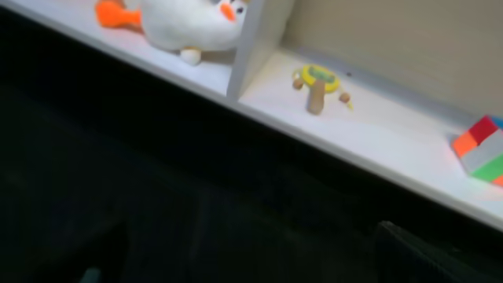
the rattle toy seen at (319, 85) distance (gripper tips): 10 inches
